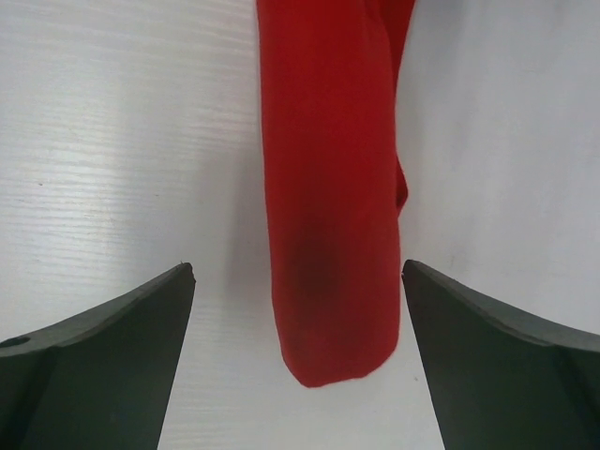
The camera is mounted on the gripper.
Measured along the approach axis, the fingertips are short of the red cloth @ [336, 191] by 43 mm.
